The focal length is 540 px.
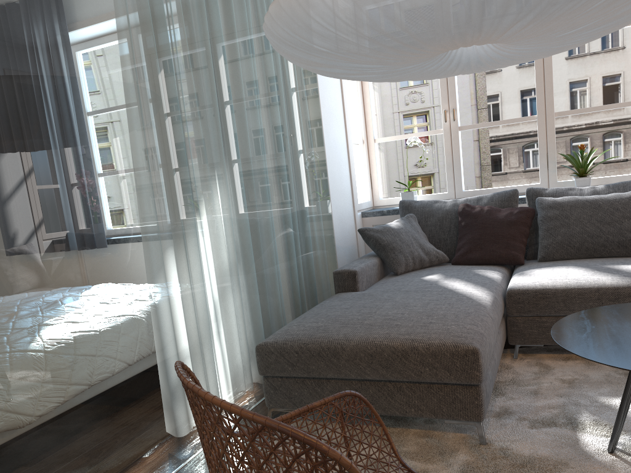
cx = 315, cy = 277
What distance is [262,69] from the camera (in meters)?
2.95

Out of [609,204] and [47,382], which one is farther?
[609,204]

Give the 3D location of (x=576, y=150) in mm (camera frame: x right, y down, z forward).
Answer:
(25177, -12247, 52572)

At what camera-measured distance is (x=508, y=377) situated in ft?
8.88

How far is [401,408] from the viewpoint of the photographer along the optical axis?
219 centimetres

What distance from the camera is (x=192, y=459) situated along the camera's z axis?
7.42ft

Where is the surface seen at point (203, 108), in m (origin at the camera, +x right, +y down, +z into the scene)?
(-0.50, -0.76, 2.44)

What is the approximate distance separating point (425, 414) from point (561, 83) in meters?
58.5

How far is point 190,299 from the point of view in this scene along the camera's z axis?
2.30 m

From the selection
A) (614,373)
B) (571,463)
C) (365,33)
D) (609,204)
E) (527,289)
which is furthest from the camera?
(609,204)

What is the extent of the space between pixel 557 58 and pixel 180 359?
5919 cm

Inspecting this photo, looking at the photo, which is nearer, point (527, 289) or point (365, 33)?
point (365, 33)

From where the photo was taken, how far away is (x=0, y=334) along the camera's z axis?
1518 mm

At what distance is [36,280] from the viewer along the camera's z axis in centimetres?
163

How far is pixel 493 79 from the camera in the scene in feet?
183

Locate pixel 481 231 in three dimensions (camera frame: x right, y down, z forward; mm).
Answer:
(1077, -300, 3534)

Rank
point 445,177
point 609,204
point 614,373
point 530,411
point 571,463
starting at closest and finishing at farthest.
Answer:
point 571,463, point 530,411, point 614,373, point 609,204, point 445,177

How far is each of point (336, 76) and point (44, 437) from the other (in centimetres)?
167

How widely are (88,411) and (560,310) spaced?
225 cm

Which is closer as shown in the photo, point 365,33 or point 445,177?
point 365,33

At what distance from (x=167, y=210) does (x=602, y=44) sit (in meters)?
58.3

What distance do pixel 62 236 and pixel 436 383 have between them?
56.6 inches

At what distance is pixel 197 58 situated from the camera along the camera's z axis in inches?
95.1
